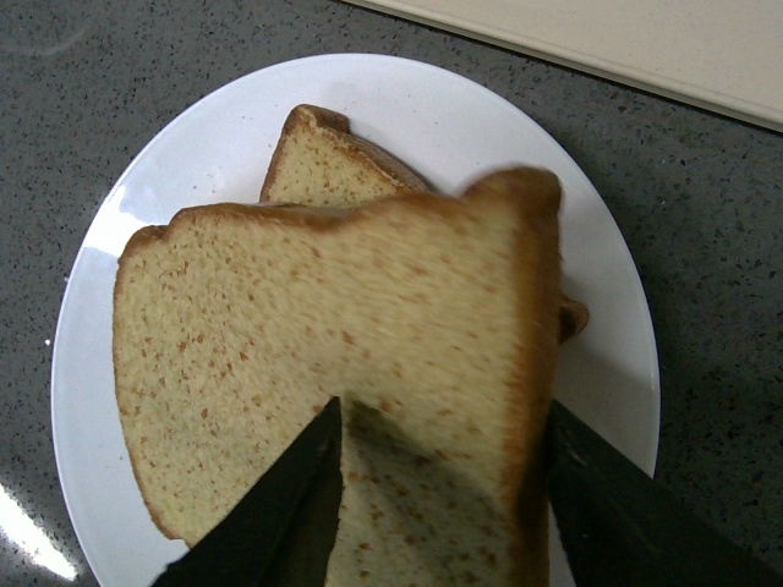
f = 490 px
Operator: How far ahead, along the approach direction, is the top slice at <319, 332> from the gripper fingers, in cm?
Robot: 1.5 centimeters
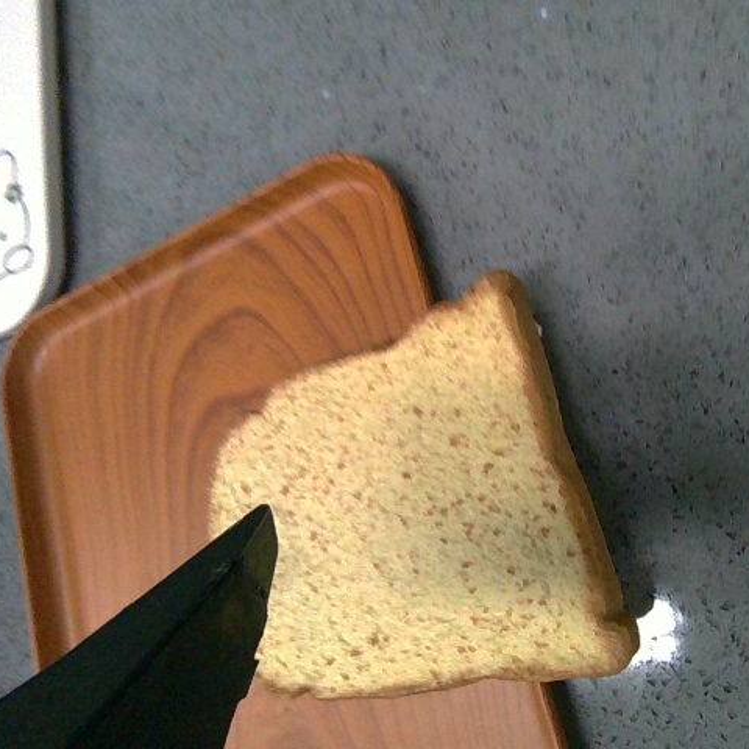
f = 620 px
Operator: How far ahead, along the approach direction, is the tray at <141, 406> from the gripper fingers?
[a] 32.1 centimeters
[b] 15.3 centimeters
Robot: b
